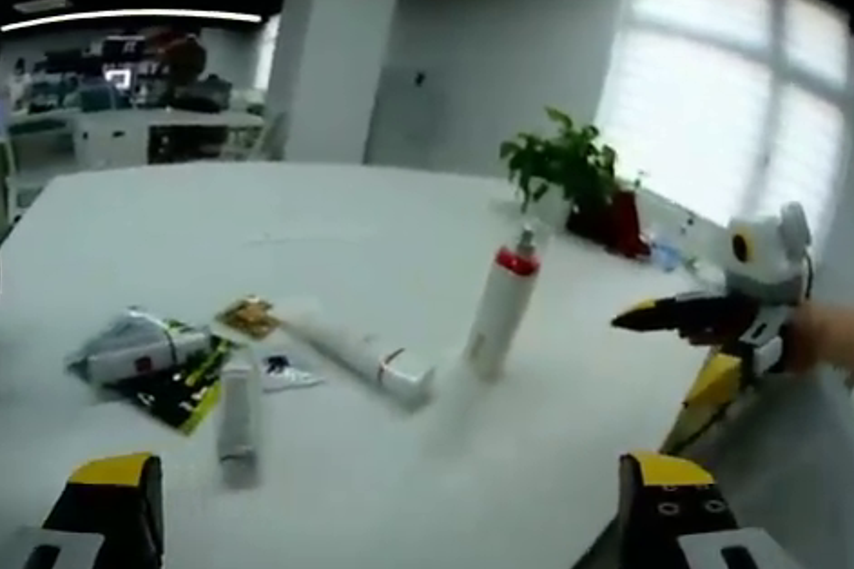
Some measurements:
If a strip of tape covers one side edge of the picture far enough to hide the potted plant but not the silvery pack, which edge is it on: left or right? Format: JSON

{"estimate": "right"}

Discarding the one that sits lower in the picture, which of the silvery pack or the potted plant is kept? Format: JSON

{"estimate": "the potted plant"}

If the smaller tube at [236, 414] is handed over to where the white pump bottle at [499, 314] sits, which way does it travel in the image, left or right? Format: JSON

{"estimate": "right"}

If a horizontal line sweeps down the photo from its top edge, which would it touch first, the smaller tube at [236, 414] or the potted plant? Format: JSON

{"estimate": "the potted plant"}

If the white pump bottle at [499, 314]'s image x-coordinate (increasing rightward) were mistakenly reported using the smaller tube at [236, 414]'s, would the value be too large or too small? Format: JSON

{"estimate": "too small"}

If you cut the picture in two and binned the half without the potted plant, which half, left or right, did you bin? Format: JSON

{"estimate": "left"}

